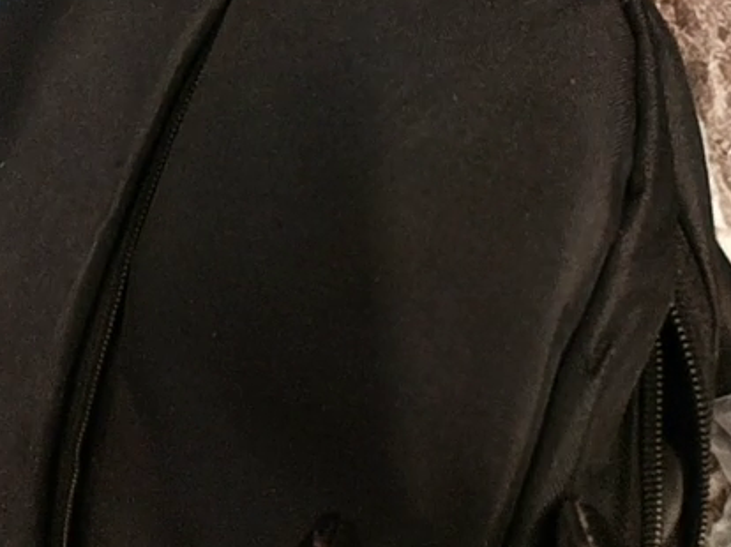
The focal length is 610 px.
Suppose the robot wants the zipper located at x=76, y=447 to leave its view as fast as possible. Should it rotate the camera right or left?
right

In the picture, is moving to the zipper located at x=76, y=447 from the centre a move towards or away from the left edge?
towards

